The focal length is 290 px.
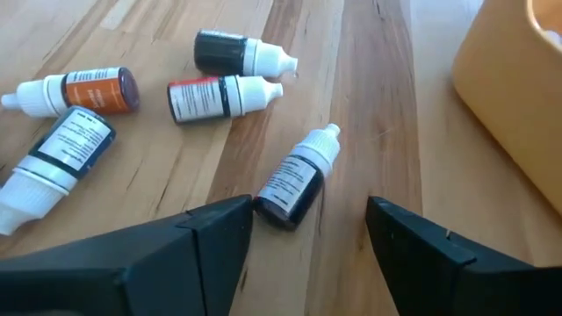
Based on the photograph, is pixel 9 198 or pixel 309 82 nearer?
pixel 9 198

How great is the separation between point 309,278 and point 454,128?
0.103 meters

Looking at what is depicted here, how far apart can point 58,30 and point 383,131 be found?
0.177 meters

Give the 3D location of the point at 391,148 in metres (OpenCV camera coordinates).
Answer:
(0.049, -0.005, 0.132)

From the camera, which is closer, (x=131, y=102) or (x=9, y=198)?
(x=9, y=198)

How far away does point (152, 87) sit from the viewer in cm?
13.7

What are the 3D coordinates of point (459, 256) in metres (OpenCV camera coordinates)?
(0.038, 0.021, 0.061)

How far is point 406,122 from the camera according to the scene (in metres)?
0.141

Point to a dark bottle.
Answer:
(299, 179)

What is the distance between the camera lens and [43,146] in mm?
98

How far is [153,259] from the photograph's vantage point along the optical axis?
43mm

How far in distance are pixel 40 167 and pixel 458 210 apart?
0.160 metres

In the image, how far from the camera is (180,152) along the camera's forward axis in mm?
121

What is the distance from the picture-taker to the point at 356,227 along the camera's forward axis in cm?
11.3

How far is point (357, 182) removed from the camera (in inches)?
4.83

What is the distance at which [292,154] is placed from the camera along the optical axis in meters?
0.109

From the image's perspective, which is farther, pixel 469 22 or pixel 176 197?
pixel 469 22

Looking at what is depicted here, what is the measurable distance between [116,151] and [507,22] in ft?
0.541
